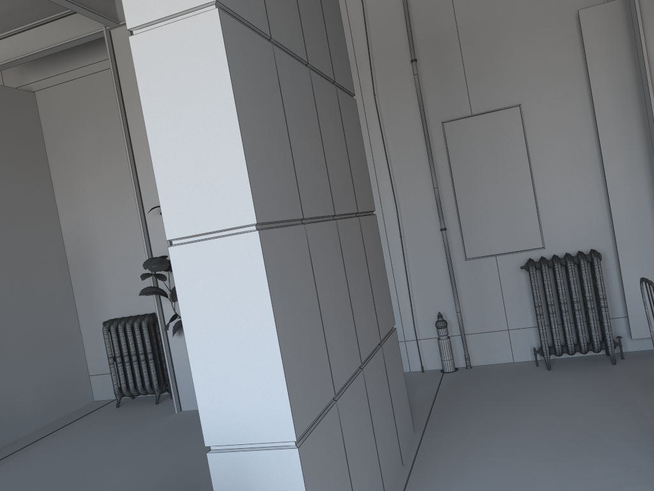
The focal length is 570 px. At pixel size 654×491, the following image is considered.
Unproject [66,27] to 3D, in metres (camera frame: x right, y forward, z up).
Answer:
(-2.65, 5.77, 2.22)

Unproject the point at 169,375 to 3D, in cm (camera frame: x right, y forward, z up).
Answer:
(-157, 566, -130)

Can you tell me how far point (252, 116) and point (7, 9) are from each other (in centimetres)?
504

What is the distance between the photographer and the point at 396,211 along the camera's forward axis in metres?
5.51

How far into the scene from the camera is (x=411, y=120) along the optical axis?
545cm

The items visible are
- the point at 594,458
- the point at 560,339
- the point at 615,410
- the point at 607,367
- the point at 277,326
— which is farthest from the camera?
the point at 560,339

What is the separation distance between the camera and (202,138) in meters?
2.11

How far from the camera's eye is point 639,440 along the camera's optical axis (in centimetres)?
334

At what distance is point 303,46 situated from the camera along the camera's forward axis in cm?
298

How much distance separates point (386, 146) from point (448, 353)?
6.82 feet

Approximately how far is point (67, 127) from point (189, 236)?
530 cm

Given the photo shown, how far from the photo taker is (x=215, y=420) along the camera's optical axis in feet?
7.21

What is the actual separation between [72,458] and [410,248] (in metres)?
3.57

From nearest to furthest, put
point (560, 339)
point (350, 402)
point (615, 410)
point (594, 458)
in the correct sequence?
point (350, 402) < point (594, 458) < point (615, 410) < point (560, 339)

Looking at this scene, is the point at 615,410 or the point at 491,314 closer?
the point at 615,410

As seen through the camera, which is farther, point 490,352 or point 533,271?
point 490,352

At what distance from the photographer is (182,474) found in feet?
13.3

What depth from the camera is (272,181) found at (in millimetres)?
2280

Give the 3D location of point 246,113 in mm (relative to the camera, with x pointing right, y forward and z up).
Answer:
(-305, 2141, 498)

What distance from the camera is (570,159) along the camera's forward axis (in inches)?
200

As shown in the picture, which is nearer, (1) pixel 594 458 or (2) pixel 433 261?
(1) pixel 594 458

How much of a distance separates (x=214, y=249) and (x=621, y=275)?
405 centimetres

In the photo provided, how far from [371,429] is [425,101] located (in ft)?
11.2
